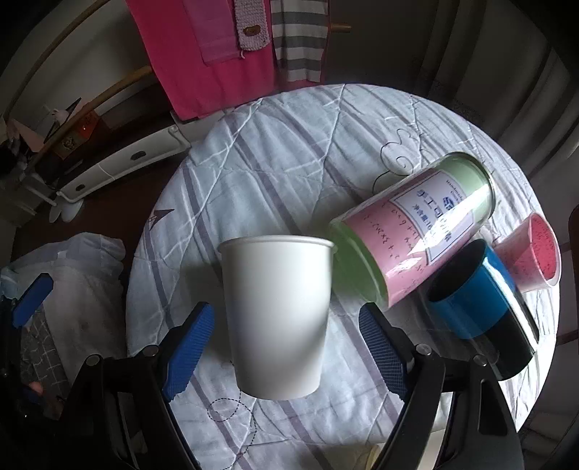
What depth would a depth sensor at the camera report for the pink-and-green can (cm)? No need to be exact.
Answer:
Around 11 cm.
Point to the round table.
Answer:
275,151
